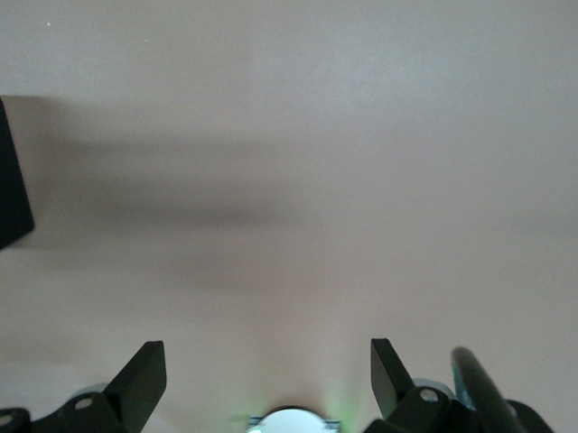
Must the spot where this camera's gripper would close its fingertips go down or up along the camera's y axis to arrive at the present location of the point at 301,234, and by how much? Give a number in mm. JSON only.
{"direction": "up", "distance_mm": 33}

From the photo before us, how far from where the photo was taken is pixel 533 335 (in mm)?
636

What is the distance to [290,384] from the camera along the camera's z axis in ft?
2.265

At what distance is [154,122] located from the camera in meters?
0.539

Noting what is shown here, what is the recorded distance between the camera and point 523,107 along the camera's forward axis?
0.514m

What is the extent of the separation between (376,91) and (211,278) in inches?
16.18

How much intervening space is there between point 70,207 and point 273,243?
13.71 inches

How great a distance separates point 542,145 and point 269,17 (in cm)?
45.2

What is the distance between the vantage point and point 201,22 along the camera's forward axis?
0.493 meters

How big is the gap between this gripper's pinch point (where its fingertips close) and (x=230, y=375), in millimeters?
592

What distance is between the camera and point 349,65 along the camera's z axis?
0.505 m

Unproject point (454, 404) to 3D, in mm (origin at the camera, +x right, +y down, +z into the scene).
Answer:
(49, 56, 103)

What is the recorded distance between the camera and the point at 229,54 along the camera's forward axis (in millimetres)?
505

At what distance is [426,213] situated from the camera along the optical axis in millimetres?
570

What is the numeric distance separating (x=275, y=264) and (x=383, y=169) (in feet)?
0.793

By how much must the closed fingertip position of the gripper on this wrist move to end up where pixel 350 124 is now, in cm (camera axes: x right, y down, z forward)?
(10.1, -20.3, 36.7)

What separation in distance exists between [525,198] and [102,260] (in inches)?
28.42

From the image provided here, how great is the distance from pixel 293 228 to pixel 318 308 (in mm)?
159

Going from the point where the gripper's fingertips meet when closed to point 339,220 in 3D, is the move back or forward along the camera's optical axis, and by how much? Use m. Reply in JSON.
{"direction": "forward", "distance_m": 0.415}

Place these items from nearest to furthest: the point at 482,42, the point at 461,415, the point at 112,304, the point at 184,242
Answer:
1. the point at 461,415
2. the point at 482,42
3. the point at 184,242
4. the point at 112,304

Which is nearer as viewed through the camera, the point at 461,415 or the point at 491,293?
the point at 461,415

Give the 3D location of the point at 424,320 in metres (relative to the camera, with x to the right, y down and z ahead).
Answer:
(0.243, 0.187, 0.633)

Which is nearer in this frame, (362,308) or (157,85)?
(157,85)

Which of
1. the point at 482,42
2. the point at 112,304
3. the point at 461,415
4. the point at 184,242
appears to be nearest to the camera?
the point at 461,415

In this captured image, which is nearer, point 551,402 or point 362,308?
point 362,308

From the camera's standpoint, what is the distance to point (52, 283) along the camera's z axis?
0.635m

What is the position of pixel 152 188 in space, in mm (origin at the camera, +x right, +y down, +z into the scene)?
(-229, -48, 573)
